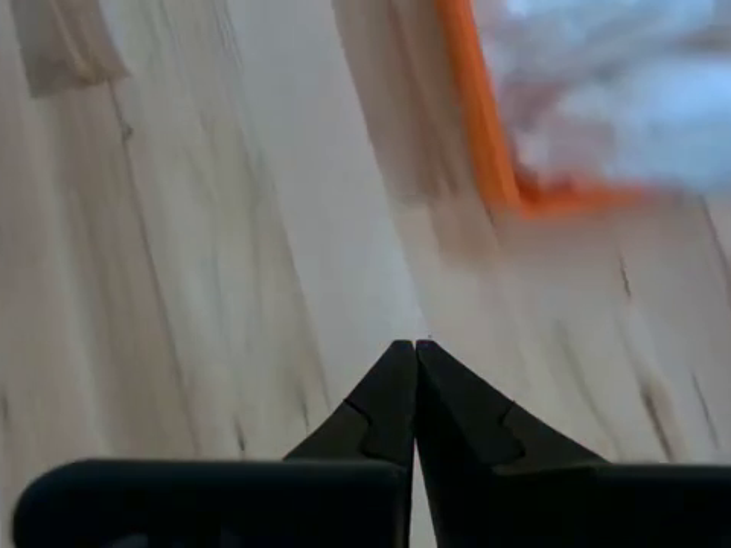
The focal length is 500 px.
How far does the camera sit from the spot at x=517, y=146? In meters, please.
0.208m.
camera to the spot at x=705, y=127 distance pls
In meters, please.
0.190m.
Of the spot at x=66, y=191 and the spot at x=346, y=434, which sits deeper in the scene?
The spot at x=66, y=191.
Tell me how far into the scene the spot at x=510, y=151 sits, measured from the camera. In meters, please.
0.208m.
